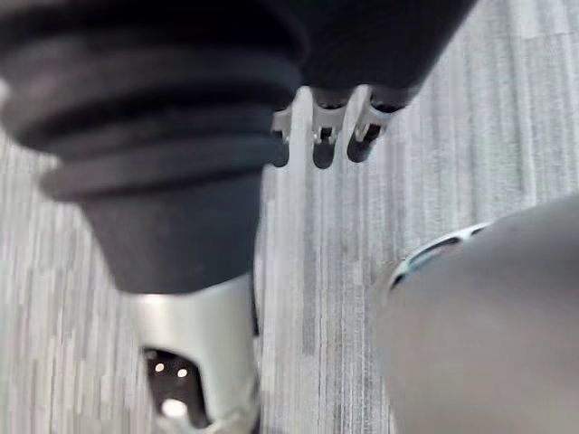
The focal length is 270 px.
Q1. If I drew a straight line from the surface at (117, 394) to the surface at (346, 238), how long would it be?
A1. ~817 millimetres.

Q2. Can you tell how far the surface at (346, 238) is from the camera?
A2. ~622 millimetres.

Q3. The surface at (432, 297) is how far from the camera?
A3. ~110 millimetres.

